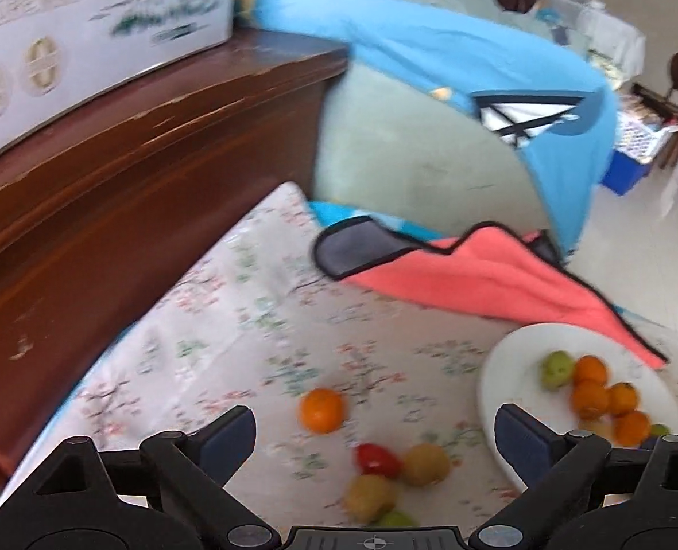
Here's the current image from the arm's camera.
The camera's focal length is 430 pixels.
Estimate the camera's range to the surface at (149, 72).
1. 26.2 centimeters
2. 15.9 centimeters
1
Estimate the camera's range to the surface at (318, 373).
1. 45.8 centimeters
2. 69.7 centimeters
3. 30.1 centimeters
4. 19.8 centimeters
3
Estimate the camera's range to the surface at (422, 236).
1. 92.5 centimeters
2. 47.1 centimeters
2
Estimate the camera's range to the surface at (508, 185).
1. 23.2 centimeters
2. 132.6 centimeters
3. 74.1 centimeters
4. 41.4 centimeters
4
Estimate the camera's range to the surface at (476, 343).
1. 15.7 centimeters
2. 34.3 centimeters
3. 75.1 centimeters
2
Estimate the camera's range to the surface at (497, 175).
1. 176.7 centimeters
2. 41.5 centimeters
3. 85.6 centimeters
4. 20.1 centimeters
2
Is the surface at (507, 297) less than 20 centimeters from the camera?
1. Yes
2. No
2
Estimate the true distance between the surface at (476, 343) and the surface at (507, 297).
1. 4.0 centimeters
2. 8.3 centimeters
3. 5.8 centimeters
3
